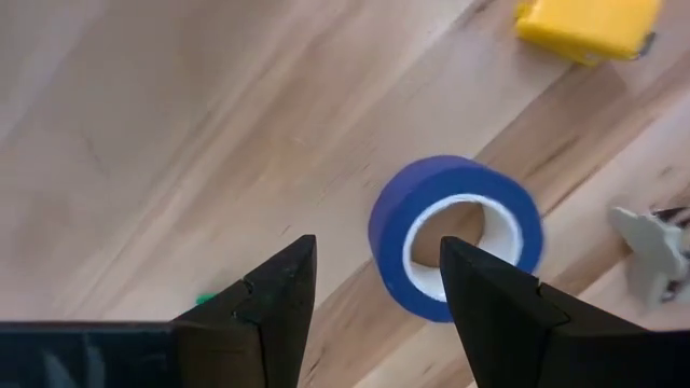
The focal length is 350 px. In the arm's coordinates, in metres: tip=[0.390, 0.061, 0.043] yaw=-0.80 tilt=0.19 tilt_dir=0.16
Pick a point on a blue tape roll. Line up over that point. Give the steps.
Blue tape roll: at (442, 181)
Spot straight below the gripper: (368, 237)
Error right in the picture ~ 0.025 m
Error up in the picture ~ 0.022 m
Picture right, in the arm's axes = (cos(yaw), sin(yaw)) = (cos(-0.80), sin(-0.80)) = (0.697, -0.717)
Picture up, in the arm's axes = (-sin(yaw), cos(yaw)) = (0.717, 0.697)
Move = error right * picture right + error up * picture up = 0.025 * (0.697, -0.717) + 0.022 * (0.717, 0.697) = (0.033, -0.003) m
Target = tip + move = (0.390, 0.061) + (0.033, -0.003) = (0.423, 0.058) m
Length of the move = sqrt(0.033**2 + (-0.003)**2) = 0.033 m
Lined up before the move (within 0.02 m)? 0.033 >= 0.02, so no
